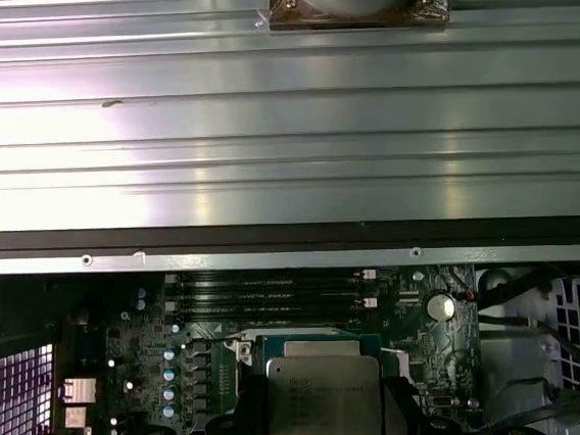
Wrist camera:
Give an estimate of the distance between the point at (216, 394) and the point at (543, 226). [mm] Answer: 249 millimeters
Say whether the point at (216, 394) is located less than 180 millimeters from the camera that shot this. Answer: no
Is the camera more than 700 millimeters away from the point at (268, 18)? Answer: no
